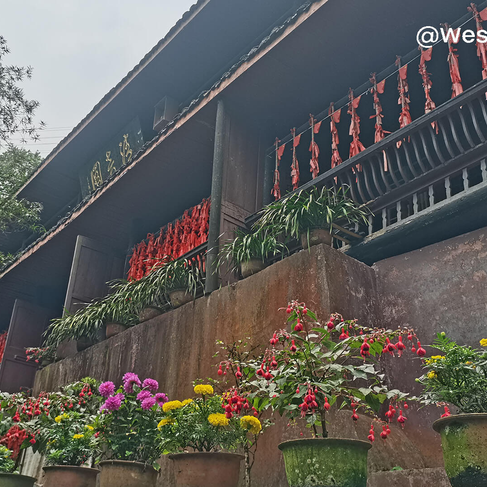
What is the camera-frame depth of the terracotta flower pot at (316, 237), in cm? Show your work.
Opposite edges: (300, 241), (331, 235)
Actual span parallel to the image plane: about 27.8 cm
Span in pixels = sqrt((331 - 300)^2 + (241 - 235)^2) = 32 px
Focal length: about 550 px
Distance from the camera = focal length * actual span / span in pixels = 550 * 27.8 / 32 = 477.8 cm
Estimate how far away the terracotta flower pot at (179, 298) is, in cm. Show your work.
Opposite edges: (170, 302), (192, 293)
Actual span parallel to the image plane: about 28.0 cm
Span in pixels = sqrt((192 - 170)^2 + (302 - 293)^2) = 24 px
Distance from the camera = focal length * actual span / span in pixels = 550 * 28.0 / 24 = 641.7 cm
